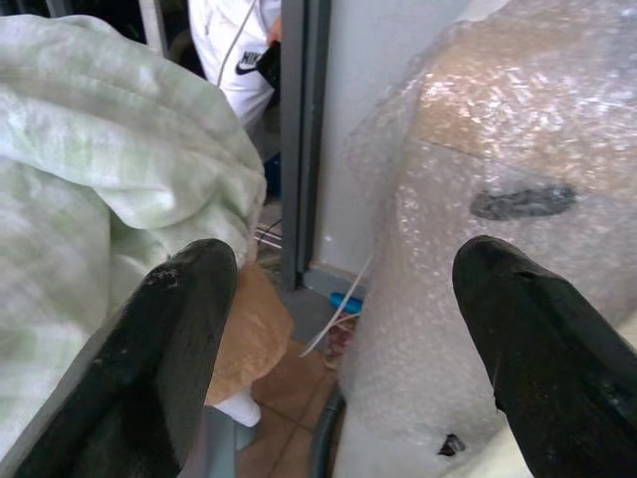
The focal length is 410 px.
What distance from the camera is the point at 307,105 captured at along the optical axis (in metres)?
0.825

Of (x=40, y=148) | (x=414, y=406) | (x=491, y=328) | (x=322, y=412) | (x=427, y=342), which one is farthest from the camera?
(x=322, y=412)

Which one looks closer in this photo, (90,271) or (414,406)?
(90,271)

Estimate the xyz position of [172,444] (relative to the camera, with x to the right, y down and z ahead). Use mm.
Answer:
(-25, 34, 65)

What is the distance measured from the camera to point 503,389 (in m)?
0.081

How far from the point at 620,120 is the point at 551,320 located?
0.190 m

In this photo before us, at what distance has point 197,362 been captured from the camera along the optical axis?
0.077 meters

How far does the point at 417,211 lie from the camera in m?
0.271

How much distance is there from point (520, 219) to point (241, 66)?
30.69 inches

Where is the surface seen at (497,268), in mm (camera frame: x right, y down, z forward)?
(36, 6, 84)

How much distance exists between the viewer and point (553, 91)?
8.25 inches

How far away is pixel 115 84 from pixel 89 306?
0.117 metres

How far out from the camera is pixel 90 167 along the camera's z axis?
166 millimetres

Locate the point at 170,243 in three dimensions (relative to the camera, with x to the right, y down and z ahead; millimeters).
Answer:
(-77, 3, 198)

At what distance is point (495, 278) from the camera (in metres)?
0.082

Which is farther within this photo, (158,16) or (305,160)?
(158,16)

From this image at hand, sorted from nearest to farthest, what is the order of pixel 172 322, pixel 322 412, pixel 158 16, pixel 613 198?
pixel 172 322, pixel 613 198, pixel 322 412, pixel 158 16

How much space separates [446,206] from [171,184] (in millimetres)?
167

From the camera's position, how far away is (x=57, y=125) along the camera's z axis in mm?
156

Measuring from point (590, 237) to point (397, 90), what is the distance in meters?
0.147

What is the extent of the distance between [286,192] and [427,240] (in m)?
0.692

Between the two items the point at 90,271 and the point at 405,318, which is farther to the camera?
the point at 405,318

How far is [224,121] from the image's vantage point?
0.260 meters
